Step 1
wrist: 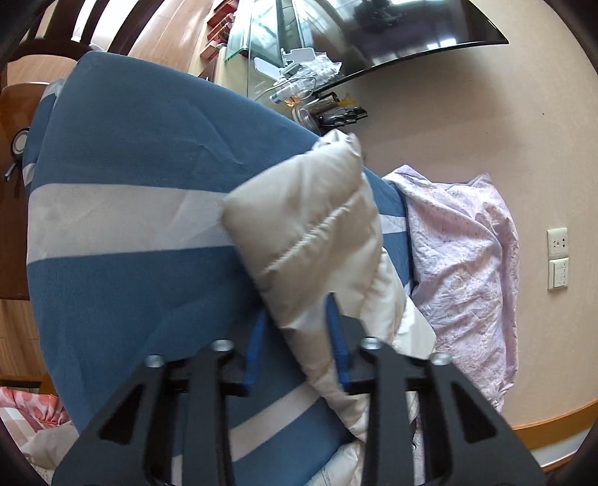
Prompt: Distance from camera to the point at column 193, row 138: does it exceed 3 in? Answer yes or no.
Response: Yes

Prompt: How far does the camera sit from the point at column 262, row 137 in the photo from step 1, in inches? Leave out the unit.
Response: 5.5

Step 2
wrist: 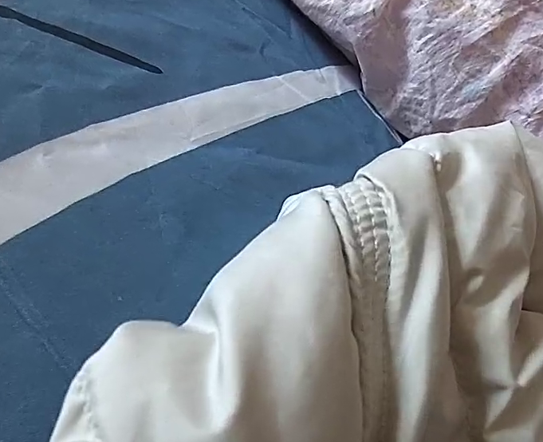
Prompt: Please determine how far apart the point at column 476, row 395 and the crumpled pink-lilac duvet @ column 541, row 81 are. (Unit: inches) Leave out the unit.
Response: 13.5

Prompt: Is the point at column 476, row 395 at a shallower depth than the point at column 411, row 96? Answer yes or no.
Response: Yes

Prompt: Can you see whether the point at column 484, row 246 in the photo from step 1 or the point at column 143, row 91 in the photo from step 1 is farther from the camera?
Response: point at column 484, row 246 in the photo from step 1

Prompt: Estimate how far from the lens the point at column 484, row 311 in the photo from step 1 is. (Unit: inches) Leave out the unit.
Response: 14.5

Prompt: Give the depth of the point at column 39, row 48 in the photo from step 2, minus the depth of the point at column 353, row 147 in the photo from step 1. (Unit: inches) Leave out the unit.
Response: 1.9

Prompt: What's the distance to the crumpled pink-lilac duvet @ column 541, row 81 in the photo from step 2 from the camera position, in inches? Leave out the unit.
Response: 14.3

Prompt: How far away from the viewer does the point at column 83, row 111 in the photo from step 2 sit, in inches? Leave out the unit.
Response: 7.4

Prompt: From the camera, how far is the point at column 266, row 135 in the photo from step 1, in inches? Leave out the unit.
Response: 5.6

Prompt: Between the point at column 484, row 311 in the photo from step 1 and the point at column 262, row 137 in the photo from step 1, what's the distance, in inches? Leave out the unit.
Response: 21.2

